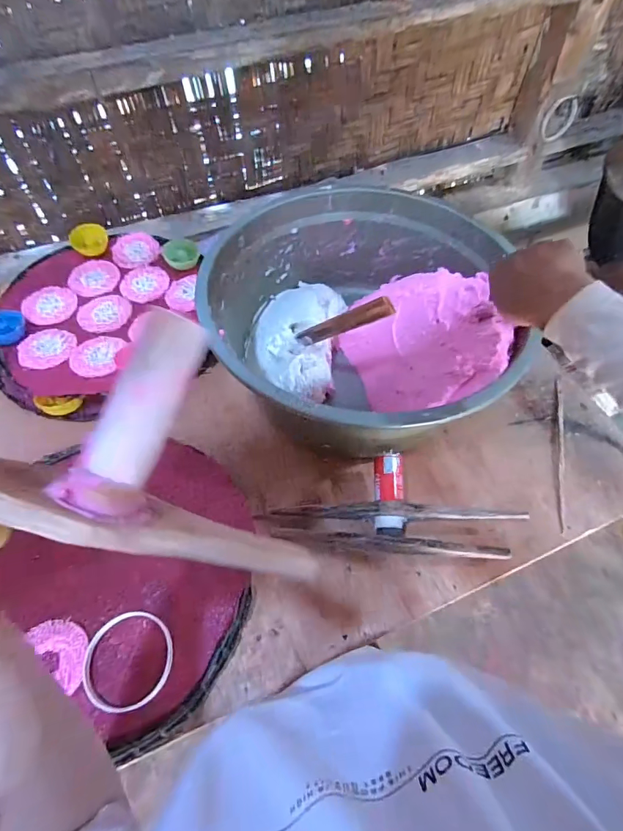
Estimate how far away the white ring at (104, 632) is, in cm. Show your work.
Endpoints: (127, 612), (127, 714)
Physical size ≈ 10.6 cm
Size in the image = 714 - 612 = 102 px
Focal length ≈ 410 px
Distance = focal length × physical size / size in the image = 410 × 10.6 / 102 = 42.6 cm
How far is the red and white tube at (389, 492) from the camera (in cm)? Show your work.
Endpoints: (390, 453), (390, 535)
Physical size ≈ 10.1 cm
Size in the image = 535 - 453 = 82 px
Distance = focal length × physical size / size in the image = 410 × 10.1 / 82 = 50.5 cm
